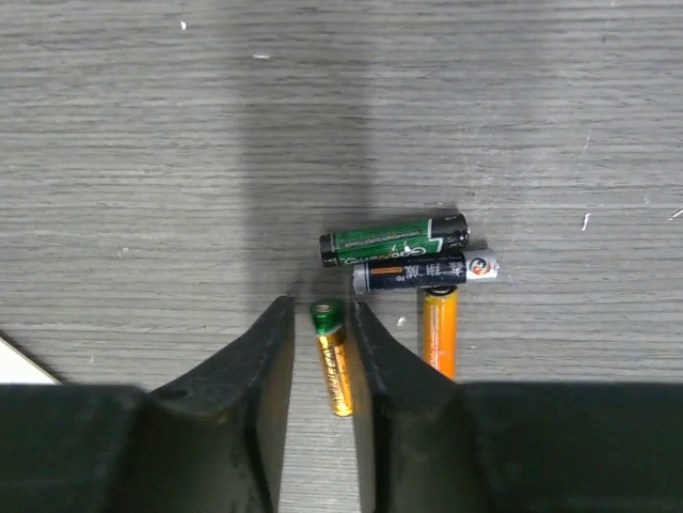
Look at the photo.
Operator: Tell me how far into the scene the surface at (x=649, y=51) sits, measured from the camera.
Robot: The surface at (x=649, y=51) sits 11.9 cm from the camera.
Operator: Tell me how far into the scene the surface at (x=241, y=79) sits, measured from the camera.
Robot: The surface at (x=241, y=79) sits 12.5 cm from the camera.
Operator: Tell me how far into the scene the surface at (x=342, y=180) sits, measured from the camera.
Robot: The surface at (x=342, y=180) sits 13.6 cm from the camera.
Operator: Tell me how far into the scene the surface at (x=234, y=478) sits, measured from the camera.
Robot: The surface at (x=234, y=478) sits 6.5 cm from the camera.
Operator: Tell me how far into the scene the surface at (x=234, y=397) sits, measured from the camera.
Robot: The surface at (x=234, y=397) sits 7.3 cm from the camera.
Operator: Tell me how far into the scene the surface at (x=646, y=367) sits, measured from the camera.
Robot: The surface at (x=646, y=367) sits 15.8 cm from the camera.
